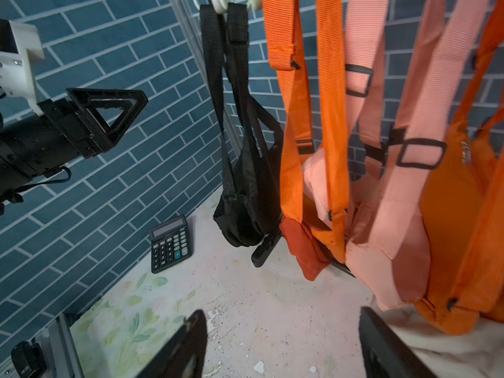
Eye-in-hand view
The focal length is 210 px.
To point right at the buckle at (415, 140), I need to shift one hundred thirty-eight millimetres right and thirty-nine millimetres up.
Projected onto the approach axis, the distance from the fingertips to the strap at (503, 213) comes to ninety-two millimetres.
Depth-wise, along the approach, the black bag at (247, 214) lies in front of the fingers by three hundred thirty-nine millimetres.
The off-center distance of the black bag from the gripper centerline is sixty-six millimetres left.
